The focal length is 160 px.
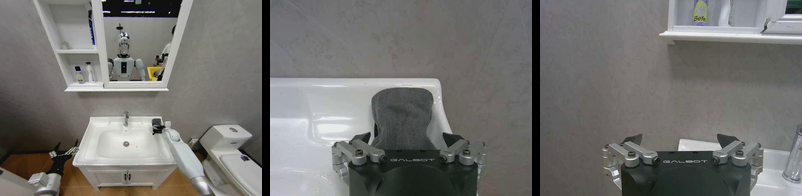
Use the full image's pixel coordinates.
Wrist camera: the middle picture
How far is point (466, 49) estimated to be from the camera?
0.820 ft

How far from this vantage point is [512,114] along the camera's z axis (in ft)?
1.151

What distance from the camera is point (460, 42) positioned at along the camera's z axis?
242mm

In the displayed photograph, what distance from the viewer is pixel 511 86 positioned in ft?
0.992

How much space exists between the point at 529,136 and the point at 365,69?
438 millimetres

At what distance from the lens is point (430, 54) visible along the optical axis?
25.1 cm

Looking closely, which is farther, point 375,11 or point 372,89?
point 372,89

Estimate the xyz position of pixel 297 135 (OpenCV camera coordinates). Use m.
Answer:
(-0.159, 0.056, 0.247)

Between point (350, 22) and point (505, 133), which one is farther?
point (505, 133)

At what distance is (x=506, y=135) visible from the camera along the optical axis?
1.298 ft

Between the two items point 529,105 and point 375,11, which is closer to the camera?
point 375,11

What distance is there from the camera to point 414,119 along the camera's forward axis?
0.201 m

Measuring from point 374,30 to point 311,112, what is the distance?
16.3 cm

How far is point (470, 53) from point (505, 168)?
0.459 metres

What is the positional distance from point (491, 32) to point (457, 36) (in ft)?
0.169

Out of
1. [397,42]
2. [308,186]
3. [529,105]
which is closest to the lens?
[308,186]

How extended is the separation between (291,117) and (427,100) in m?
0.227

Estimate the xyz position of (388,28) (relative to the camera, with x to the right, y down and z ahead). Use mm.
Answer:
(-15, -100, 222)

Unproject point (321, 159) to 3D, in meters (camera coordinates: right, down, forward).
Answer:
(-0.106, 0.083, 0.216)

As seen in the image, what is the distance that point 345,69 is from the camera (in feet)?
0.840

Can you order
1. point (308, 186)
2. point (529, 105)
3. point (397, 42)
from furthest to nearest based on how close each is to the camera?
point (529, 105), point (397, 42), point (308, 186)

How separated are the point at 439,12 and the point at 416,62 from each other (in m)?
0.077

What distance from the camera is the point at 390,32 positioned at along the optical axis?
225 mm
